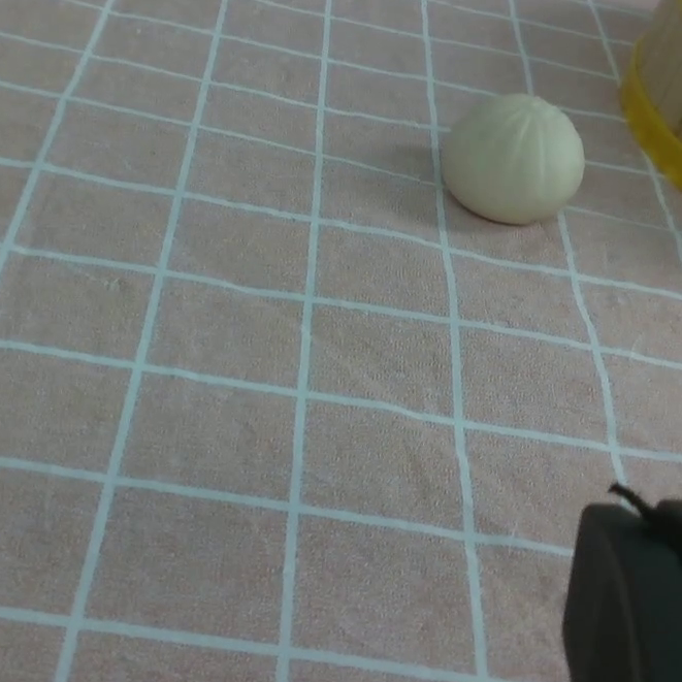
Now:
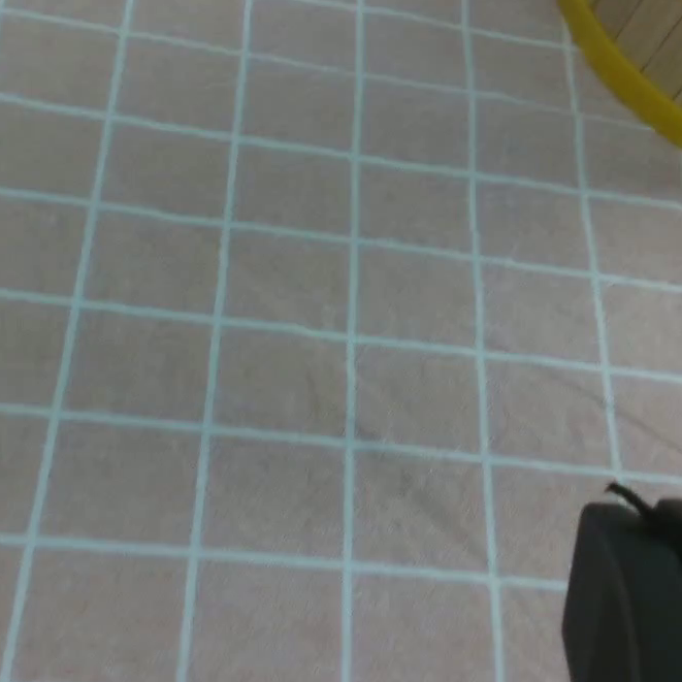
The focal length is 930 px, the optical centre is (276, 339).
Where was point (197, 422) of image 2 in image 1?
[282, 500]
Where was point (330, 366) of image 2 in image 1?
[438, 450]
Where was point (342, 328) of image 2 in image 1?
[446, 412]
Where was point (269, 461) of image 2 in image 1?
[373, 550]
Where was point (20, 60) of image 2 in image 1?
[89, 145]
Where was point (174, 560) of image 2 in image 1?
[259, 659]
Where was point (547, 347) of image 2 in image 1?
out of view
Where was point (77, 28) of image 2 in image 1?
[150, 124]
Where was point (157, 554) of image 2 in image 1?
[235, 653]
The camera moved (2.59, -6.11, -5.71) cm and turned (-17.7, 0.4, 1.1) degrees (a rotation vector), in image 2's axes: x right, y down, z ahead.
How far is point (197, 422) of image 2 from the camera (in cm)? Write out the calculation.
Same point in image 1: (282, 500)
Lens distortion: small
With the camera's turn undone = (282, 500) rotated by (17.7, -0.4, -1.1) degrees = (276, 210)
Disparity in y = 210 - 422 = -212 px
Pixels from centre = 210 - 339 = -129 px
Depth = (focal length × move down - pixels from centre × move ahead) / disparity = (930 × (-6.11) - (-129) × (-5.71)) / (-212) = (-5682.3 - 736.59) / (-212) = -6418.89 / (-212) = 30.3 cm
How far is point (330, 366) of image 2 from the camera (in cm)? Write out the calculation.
Same point in image 1: (438, 450)
Lens distortion: small
With the camera's turn undone = (438, 450) rotated by (17.7, -0.4, -1.1) degrees = (432, 157)
Disparity in y = 157 - 366 = -209 px
Pixels from centre = 157 - 339 = -182 px
Depth = (focal length × move down - pixels from centre × move ahead) / disparity = (930 × (-6.11) - (-182) × (-5.71)) / (-209) = (-5682.3 - 1039.22) / (-209) = -6721.52 / (-209) = 32.2 cm
